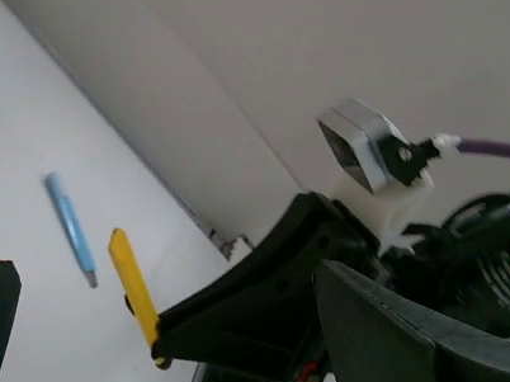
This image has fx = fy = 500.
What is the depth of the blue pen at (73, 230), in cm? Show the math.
Actual span ≈ 14.0 cm
Opposite edges: (50, 174), (97, 286)
Span in pixels = √((97 - 50)² + (286 - 174)²) = 121 px
Depth = focal length × actual span / span in pixels = 500 × 14.0 / 121 = 57.9 cm
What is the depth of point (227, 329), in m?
0.281
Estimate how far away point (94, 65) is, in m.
0.807
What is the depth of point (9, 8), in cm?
79.0
